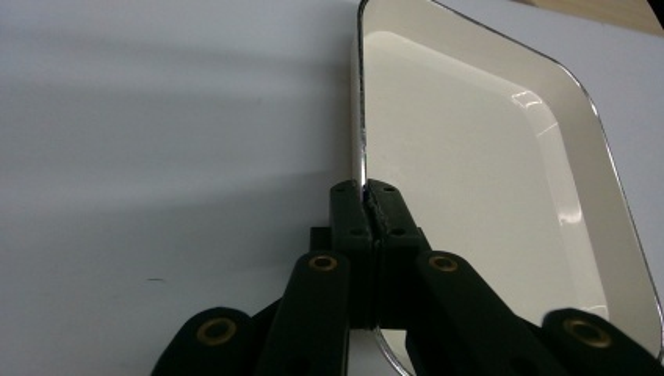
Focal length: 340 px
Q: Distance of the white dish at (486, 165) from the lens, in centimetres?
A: Estimated at 17.5 cm.
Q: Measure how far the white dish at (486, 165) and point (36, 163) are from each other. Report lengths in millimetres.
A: That's roughly 183 mm.
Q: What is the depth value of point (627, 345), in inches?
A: 2.1 in, roughly.
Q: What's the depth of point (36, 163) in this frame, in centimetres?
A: About 9.9 cm from the camera.
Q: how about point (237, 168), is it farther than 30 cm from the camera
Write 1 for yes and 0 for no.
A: 0
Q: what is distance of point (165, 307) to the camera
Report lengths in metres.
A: I'd estimate 0.101 m.
